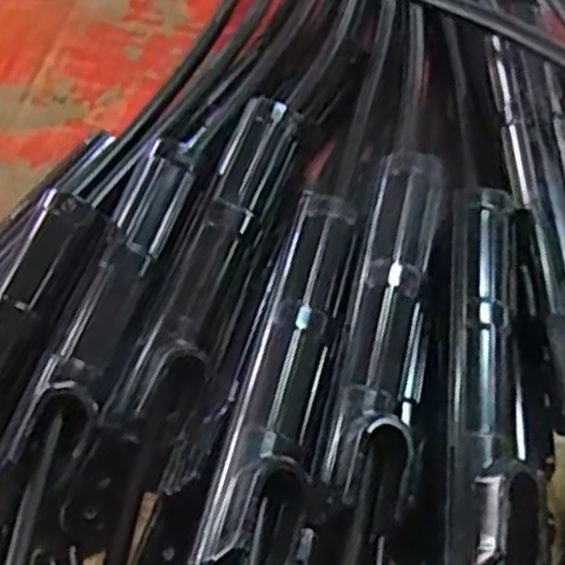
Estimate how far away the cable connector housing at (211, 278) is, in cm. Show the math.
Endpoints: (283, 102), (138, 418)
Physical size ~ 14.1 cm
Apparent size = sqrt((283 - 138)**2 + (418 - 102)**2) = 348 px
Focal length ~ 830 px
Depth = focal length * physical size / apparent size = 830 * 14.1 / 348 = 33.6 cm
